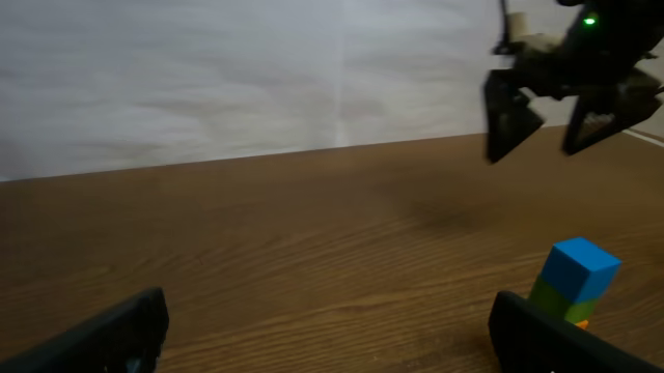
The lateral correction needed for the blue cube is to the right.
The blue cube appears at a camera distance of 20 centimeters.
